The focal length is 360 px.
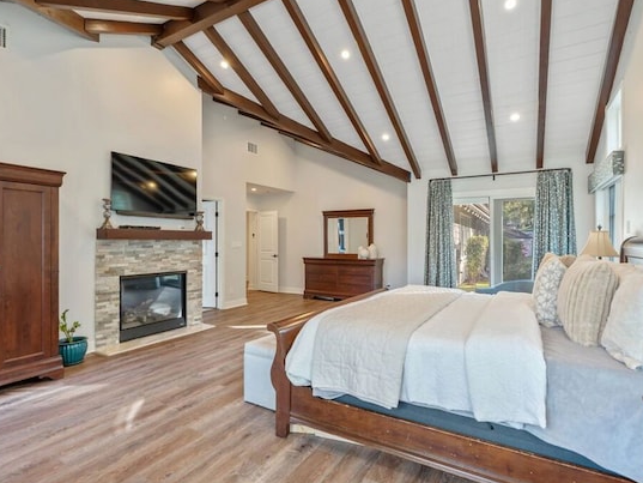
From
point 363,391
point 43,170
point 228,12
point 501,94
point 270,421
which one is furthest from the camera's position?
point 501,94

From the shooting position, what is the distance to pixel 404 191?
7.25m

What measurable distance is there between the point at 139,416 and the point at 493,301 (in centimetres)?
271

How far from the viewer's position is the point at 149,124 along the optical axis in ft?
15.0

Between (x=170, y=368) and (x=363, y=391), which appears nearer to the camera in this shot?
(x=363, y=391)

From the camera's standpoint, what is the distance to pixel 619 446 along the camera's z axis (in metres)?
1.41

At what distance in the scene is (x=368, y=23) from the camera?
3920 millimetres

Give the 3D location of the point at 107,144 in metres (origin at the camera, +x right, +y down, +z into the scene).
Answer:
(-2.46, -1.11, 4.15)

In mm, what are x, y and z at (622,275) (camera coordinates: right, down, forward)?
(1642, 183, 1918)

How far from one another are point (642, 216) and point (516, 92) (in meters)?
2.25

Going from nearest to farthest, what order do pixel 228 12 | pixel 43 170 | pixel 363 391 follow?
pixel 363 391
pixel 43 170
pixel 228 12

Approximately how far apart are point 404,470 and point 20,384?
324 cm

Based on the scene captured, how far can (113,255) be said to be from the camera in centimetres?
420

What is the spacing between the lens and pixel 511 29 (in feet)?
12.1

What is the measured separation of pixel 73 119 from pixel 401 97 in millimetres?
4003

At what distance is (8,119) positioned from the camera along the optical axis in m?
3.39

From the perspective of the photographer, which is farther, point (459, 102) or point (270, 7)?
point (459, 102)

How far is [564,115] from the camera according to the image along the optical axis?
478 cm

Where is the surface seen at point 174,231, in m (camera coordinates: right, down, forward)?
(-1.91, -0.12, 4.67)

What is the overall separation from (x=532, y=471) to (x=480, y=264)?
528 centimetres

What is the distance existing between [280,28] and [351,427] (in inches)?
167

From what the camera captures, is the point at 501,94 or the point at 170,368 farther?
the point at 501,94

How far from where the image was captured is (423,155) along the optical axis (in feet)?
20.6
